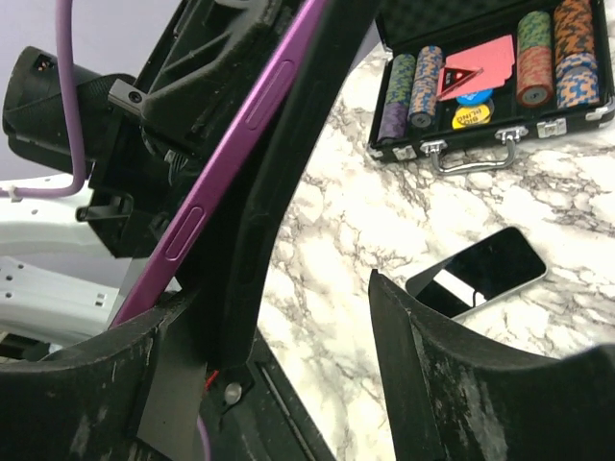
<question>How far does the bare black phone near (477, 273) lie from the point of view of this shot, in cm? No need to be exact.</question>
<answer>42 centimeters</answer>
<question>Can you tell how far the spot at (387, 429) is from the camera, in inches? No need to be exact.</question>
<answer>16 inches</answer>
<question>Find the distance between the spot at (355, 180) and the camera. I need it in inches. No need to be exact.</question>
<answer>24 inches</answer>
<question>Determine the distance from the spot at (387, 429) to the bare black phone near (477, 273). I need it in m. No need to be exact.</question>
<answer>0.20 meters</answer>
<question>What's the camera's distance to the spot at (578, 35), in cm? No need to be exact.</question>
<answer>45 centimeters</answer>
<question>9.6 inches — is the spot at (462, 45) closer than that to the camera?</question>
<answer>nope</answer>
